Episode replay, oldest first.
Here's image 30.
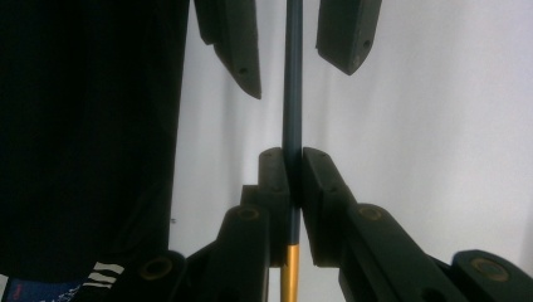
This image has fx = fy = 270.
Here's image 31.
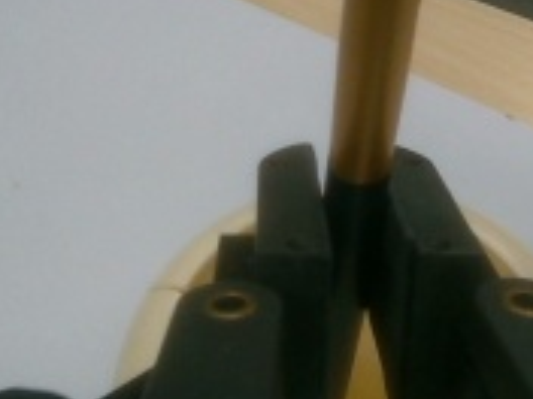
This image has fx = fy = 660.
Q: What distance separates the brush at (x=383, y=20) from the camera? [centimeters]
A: 7.4 cm
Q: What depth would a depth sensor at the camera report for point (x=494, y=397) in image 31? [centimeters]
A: 6.4 cm
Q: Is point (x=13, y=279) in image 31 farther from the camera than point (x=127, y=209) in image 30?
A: Yep
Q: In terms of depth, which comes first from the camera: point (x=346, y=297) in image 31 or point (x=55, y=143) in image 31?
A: Point (x=346, y=297) in image 31
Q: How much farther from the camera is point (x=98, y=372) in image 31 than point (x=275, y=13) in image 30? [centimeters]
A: 8.1 cm
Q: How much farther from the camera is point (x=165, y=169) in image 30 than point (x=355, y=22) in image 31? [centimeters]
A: 10.0 cm
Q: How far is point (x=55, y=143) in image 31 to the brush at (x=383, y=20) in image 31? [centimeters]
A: 26.7 cm
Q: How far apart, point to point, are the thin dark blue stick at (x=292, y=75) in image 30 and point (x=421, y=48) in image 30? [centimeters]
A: 13.4 cm
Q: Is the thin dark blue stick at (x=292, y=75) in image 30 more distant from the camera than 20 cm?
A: Nope
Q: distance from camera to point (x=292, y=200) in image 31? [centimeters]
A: 8.8 cm
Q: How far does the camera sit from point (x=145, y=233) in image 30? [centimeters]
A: 18.6 cm
